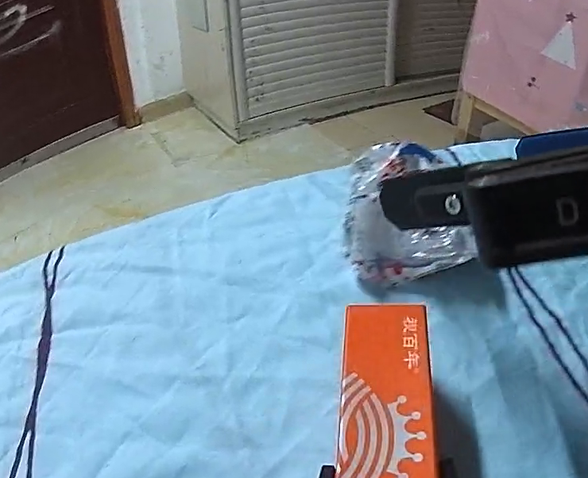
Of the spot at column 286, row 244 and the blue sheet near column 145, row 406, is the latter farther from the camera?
No
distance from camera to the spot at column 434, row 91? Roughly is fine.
It's roughly 234 cm from the lens.
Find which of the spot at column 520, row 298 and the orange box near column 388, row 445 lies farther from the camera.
The spot at column 520, row 298 is farther.
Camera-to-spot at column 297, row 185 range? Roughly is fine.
It's roughly 26 cm from the lens.
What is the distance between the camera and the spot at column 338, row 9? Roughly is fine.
It's roughly 188 cm from the lens.
